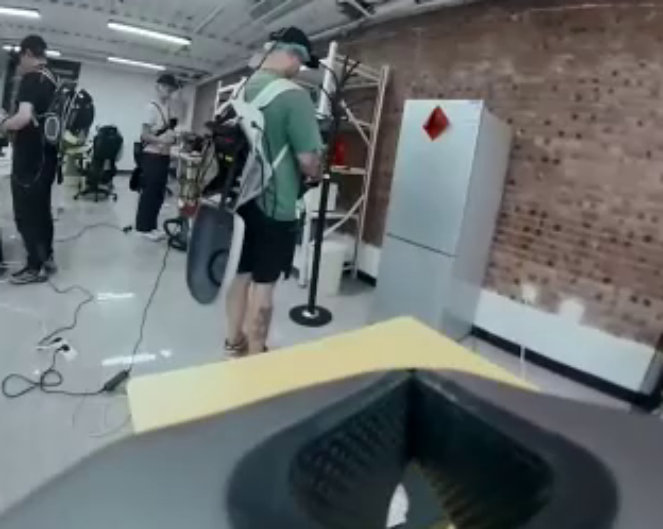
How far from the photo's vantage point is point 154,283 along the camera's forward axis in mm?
2416

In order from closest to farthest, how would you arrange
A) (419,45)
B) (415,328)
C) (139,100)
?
(415,328)
(419,45)
(139,100)

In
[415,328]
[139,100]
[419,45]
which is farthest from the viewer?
[139,100]

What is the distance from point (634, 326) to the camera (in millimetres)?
1324

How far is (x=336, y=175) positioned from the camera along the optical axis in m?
3.014

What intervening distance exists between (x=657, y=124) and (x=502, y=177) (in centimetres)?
98.3

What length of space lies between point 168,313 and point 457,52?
108.65 inches

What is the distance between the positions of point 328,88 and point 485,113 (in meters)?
1.295

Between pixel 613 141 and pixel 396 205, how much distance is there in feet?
4.419

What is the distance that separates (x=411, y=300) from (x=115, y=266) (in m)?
2.367

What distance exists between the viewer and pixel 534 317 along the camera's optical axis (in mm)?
1816

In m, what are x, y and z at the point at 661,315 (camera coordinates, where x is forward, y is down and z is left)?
(1.192, 0.368, -1.752)

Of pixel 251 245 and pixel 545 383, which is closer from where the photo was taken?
pixel 251 245

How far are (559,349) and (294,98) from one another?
6.826 feet

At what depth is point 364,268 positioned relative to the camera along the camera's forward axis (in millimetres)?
2918

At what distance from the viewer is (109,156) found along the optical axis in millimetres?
4239

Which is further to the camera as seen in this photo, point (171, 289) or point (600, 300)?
point (171, 289)

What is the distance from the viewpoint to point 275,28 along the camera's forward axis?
3.260 m

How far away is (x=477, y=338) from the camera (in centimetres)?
213.8

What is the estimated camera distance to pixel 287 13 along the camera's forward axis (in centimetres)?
277.8

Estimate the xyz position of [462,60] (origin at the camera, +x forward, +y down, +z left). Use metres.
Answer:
(1.939, -1.520, -0.931)

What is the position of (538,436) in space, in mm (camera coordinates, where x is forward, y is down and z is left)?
(67, 46, -49)
